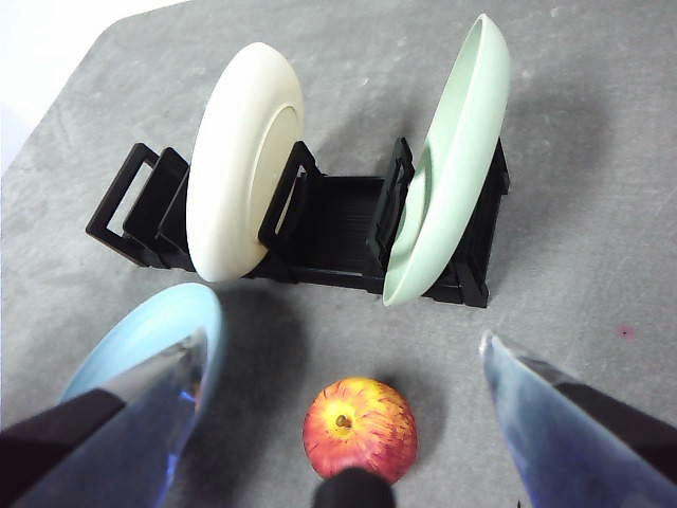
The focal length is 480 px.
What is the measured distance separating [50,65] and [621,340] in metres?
1.052

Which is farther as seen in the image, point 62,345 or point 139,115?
point 139,115

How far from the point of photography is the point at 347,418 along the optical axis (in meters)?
0.303

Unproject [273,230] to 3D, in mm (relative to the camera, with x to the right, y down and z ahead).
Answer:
(-63, -19, 410)

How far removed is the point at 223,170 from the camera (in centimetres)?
31.3

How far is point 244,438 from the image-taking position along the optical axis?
0.394 metres

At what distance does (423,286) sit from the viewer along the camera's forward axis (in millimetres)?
282

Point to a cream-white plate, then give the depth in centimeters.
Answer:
(244, 159), 32.6 centimeters

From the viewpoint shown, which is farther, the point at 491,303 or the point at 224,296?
the point at 224,296

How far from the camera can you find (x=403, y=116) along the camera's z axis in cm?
50.2

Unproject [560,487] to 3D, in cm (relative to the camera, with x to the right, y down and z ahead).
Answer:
(4.3, 4.8, 9.7)

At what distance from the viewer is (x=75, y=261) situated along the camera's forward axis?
1.999 ft

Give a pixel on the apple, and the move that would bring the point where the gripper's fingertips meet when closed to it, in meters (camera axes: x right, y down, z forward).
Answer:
(360, 429), offset (0.008, 0.084, 0.162)

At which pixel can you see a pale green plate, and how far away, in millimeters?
(450, 159), 237 millimeters

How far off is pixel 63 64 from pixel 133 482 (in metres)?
1.064

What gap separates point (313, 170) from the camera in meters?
0.464

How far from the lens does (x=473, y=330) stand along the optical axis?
0.361 metres

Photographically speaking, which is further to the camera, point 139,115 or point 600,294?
point 139,115

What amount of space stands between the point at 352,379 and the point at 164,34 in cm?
75.5

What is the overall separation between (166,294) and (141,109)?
1.377 feet
